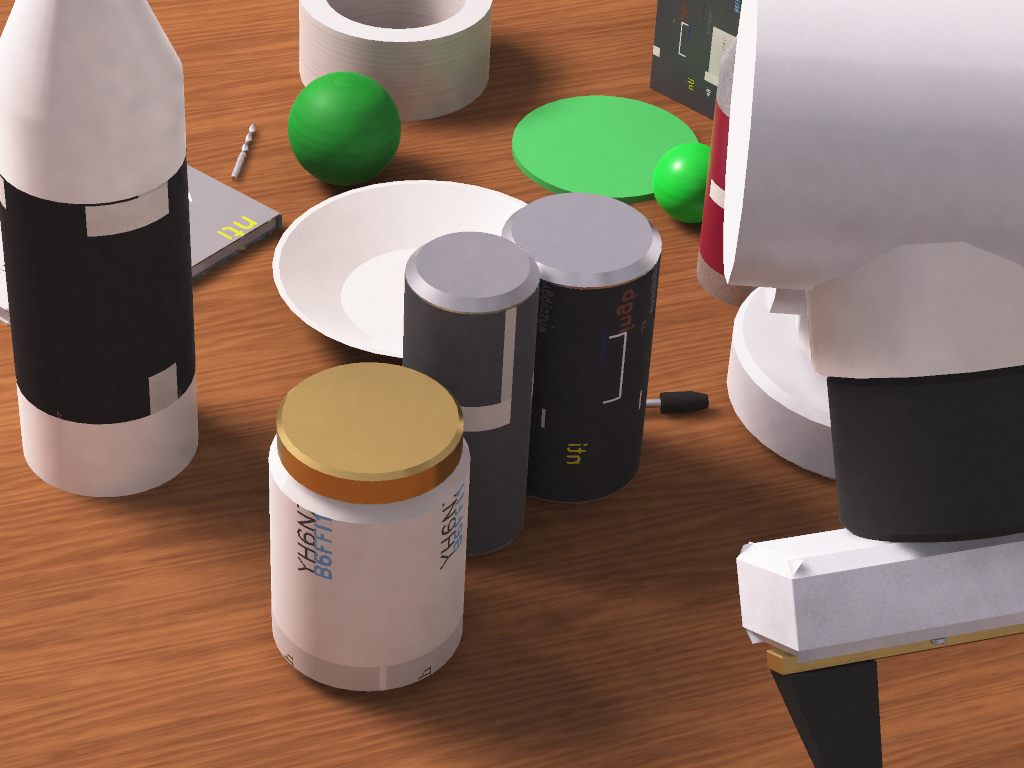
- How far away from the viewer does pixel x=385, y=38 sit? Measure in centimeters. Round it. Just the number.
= 127
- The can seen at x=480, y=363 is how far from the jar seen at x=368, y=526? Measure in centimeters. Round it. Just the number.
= 9
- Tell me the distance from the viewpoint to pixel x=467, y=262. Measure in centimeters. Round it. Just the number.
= 96
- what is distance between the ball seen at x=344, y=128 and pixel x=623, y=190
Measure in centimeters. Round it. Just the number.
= 15
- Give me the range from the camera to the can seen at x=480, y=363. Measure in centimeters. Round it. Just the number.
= 96
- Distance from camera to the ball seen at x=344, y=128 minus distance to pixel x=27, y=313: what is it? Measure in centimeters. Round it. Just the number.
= 21
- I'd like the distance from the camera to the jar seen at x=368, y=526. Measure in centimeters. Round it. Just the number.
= 90
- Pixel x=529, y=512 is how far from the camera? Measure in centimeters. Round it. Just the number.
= 105
